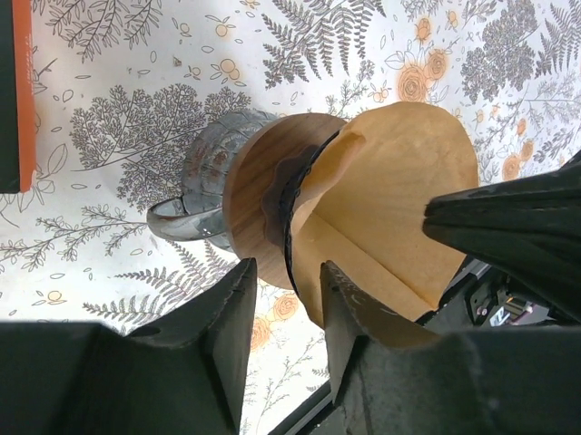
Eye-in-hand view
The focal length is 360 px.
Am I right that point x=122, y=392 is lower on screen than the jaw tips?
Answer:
Yes.
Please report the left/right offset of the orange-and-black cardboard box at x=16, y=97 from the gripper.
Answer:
Approximately 12.7 centimetres to the left.
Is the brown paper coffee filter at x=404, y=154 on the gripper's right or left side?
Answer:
From what I can see, right.
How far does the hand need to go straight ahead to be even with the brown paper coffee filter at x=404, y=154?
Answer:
Roughly 2.9 centimetres.
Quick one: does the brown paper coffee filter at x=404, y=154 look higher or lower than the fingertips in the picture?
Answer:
The brown paper coffee filter at x=404, y=154 is higher in the picture.
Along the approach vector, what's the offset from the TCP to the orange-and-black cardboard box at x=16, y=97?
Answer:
6.7 centimetres from the fingertips.
